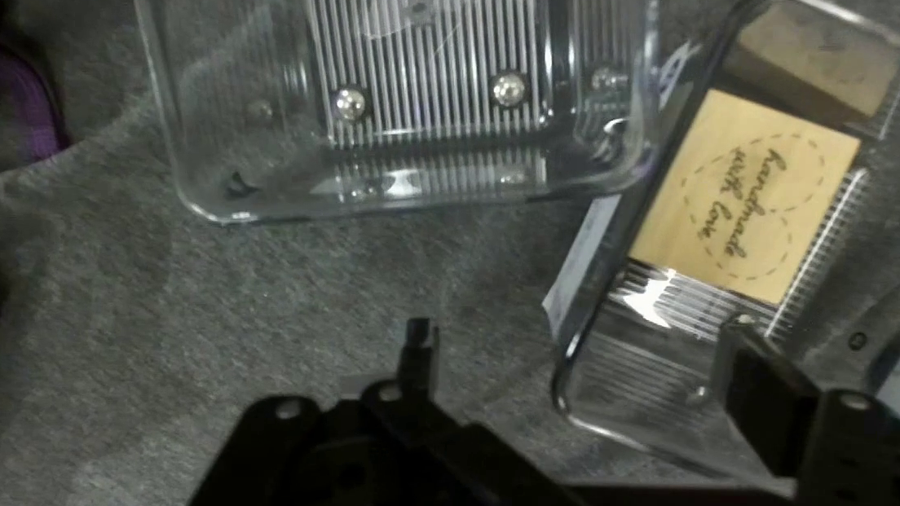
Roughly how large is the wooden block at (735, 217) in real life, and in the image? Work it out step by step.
Actual size ≈ 5.3 cm
Edges: (704, 281), (786, 114)
Size in the image = √((786 - 704)² + (281 - 114)²) = 186 px
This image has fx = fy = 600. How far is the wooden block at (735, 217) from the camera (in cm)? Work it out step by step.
Distance from the camera = focal length · actual size / size in the image = 600 · 5.3 / 186 = 17.1 cm
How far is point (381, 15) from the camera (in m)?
0.190
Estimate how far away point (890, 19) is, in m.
0.192
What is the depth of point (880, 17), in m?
0.192
